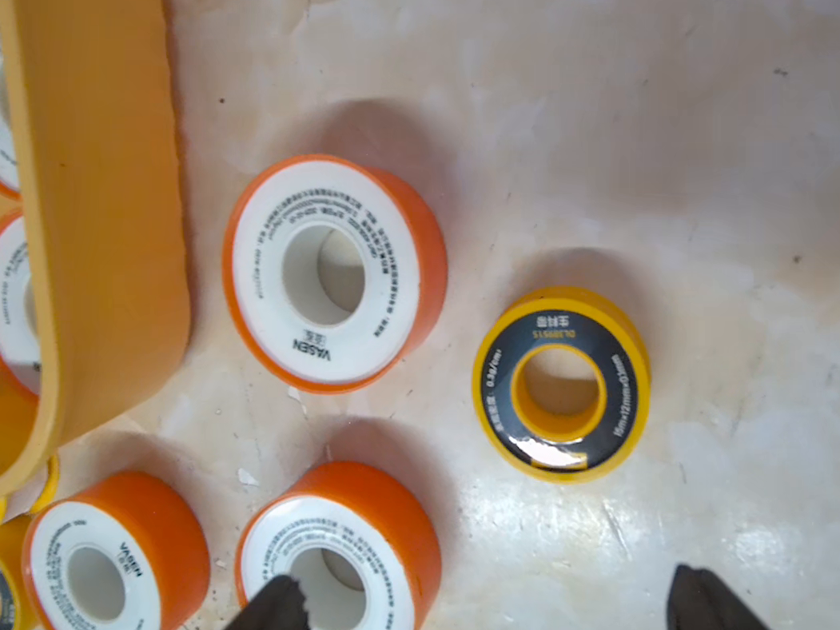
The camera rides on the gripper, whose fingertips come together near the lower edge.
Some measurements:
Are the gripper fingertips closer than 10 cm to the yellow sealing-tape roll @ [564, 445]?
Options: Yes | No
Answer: Yes
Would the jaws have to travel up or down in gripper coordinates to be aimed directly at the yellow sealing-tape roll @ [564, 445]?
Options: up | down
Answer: down
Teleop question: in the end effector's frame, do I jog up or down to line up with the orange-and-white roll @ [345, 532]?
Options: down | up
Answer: down
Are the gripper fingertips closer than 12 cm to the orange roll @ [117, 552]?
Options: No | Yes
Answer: No
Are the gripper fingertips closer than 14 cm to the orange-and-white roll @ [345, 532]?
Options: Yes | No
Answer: Yes
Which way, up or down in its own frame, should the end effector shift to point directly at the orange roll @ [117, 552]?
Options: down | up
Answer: down
